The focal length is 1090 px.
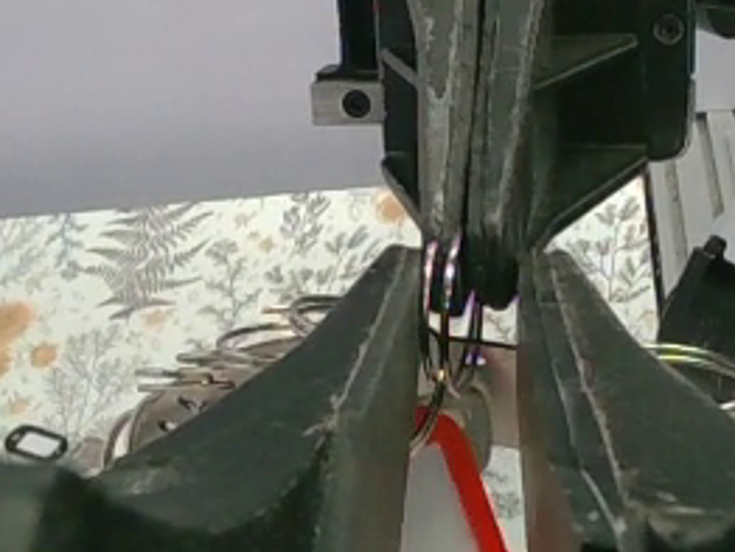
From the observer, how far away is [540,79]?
17.1 cm

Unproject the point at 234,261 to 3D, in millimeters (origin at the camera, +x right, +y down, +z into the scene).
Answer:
(-98, -12, 840)

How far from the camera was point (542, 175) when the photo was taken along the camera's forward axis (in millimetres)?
184

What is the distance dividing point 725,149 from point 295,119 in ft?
1.132

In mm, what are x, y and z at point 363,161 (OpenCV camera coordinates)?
(-2, -98, 923)

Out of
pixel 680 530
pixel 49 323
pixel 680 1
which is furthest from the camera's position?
pixel 49 323

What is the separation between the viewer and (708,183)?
78.6cm

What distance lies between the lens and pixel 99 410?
0.764m

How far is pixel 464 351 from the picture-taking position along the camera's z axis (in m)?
0.155

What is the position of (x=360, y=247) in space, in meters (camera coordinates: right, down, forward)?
(-0.004, -0.022, 0.820)

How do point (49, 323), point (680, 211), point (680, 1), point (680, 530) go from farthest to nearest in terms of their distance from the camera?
point (49, 323) → point (680, 211) → point (680, 1) → point (680, 530)

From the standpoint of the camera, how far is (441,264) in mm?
144

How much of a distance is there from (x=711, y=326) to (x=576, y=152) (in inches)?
13.88

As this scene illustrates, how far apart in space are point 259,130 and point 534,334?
2.655 ft

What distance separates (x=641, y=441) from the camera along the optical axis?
8.3 centimetres

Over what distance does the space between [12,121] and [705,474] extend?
92.2 cm

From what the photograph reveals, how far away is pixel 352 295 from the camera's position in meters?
0.124

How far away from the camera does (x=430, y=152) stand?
15.0 cm

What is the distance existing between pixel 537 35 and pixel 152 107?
0.779 metres

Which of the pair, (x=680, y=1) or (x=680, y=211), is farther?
(x=680, y=211)

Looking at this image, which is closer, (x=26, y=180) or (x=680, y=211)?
(x=680, y=211)

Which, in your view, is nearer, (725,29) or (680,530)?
(680,530)

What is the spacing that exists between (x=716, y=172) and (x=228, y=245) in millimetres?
374
